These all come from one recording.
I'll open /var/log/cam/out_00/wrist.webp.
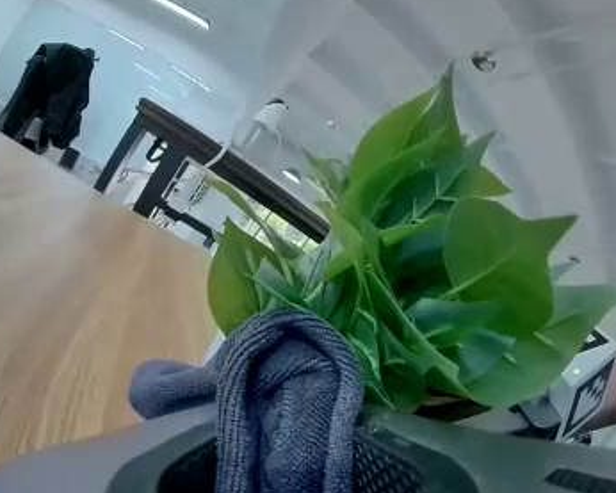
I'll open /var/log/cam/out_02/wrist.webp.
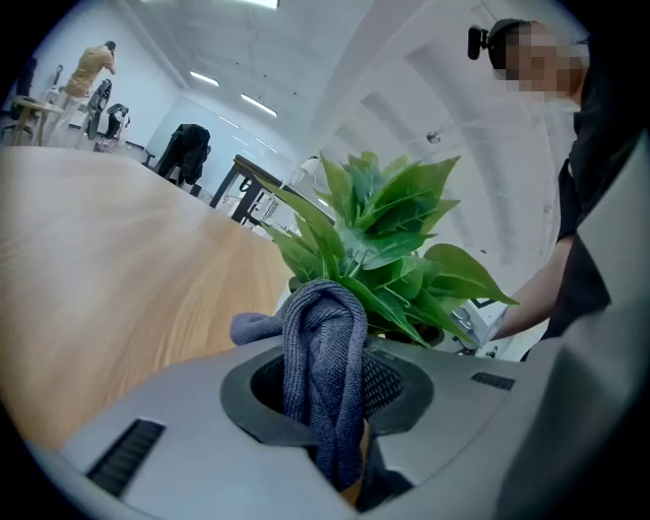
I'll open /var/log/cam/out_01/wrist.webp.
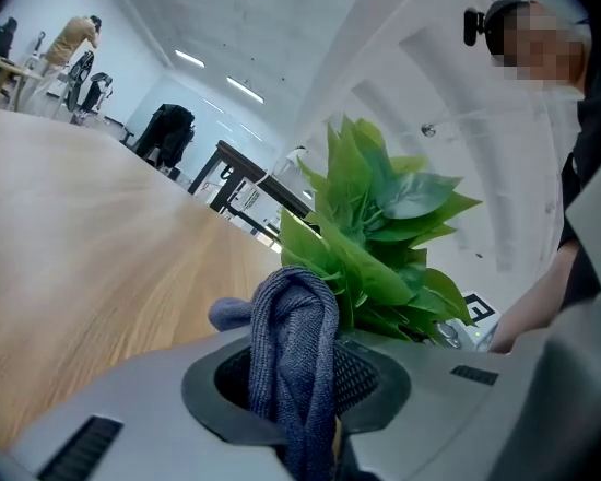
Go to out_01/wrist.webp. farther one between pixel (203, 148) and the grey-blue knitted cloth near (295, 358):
pixel (203, 148)
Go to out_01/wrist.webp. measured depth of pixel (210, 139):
13 ft
